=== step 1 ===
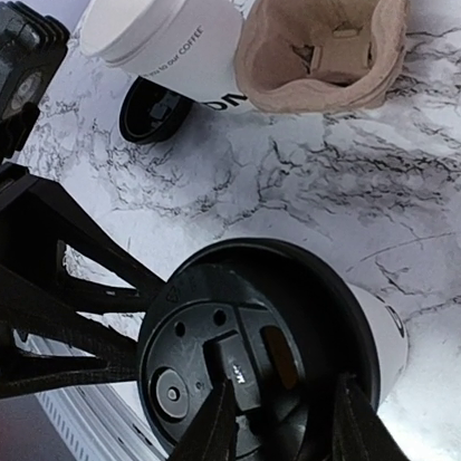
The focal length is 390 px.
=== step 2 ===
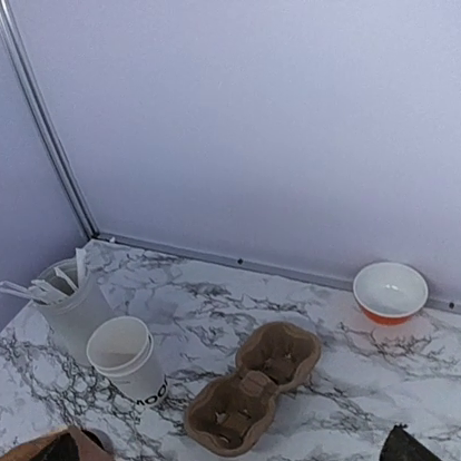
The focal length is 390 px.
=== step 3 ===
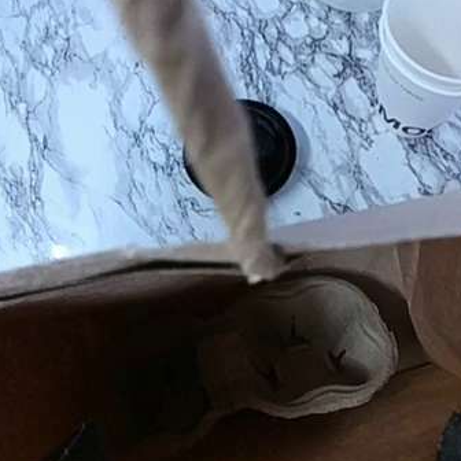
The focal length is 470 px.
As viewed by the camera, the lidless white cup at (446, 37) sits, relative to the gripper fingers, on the right.
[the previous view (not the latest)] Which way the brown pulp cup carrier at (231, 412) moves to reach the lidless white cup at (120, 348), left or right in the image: left.
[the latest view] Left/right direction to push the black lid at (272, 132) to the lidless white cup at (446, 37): right.
